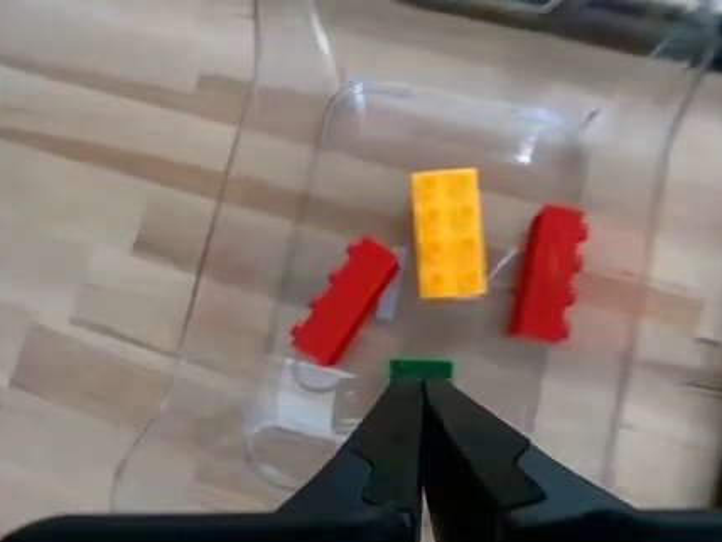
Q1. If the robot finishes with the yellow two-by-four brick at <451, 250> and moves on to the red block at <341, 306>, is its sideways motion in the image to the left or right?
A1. Left

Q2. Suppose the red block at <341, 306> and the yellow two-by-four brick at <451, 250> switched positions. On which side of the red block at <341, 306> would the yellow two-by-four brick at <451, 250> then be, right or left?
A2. Left

